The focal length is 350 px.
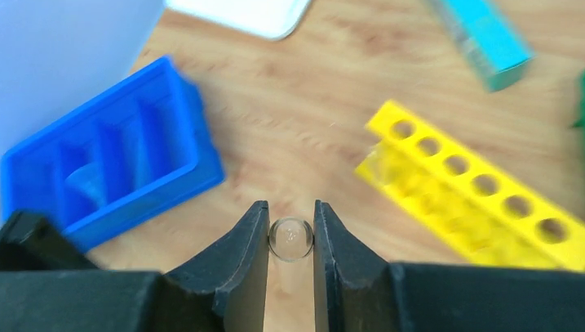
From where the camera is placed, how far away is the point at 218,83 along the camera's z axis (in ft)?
1.926

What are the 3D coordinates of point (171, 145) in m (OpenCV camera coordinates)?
(-0.199, -0.033, 0.576)

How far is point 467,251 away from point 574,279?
39.4 cm

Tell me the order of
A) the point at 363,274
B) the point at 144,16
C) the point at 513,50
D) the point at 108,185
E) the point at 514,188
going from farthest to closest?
1. the point at 144,16
2. the point at 108,185
3. the point at 513,50
4. the point at 514,188
5. the point at 363,274

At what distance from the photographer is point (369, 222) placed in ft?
1.446

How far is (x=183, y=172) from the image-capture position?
0.452 metres

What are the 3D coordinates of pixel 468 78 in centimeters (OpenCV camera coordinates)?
(22.9, -11.3, 45.5)

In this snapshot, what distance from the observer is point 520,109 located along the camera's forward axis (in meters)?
0.424

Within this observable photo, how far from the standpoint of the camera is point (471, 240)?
38.5 cm

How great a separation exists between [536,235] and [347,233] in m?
0.281

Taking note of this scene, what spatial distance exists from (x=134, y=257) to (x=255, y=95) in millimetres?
316

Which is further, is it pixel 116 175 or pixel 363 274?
pixel 116 175

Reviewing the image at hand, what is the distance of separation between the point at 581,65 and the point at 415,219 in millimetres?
267

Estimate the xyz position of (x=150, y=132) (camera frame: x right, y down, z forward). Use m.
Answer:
(-0.224, -0.053, 0.551)

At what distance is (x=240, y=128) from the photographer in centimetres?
54.6

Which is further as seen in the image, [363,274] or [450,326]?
[363,274]

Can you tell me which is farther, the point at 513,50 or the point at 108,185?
the point at 108,185

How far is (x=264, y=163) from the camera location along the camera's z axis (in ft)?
1.685

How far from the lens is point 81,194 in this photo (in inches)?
22.38

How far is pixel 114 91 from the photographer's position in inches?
21.25

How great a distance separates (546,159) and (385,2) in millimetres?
310

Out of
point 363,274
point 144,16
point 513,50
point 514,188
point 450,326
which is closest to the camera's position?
point 450,326

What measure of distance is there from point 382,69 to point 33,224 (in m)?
0.442
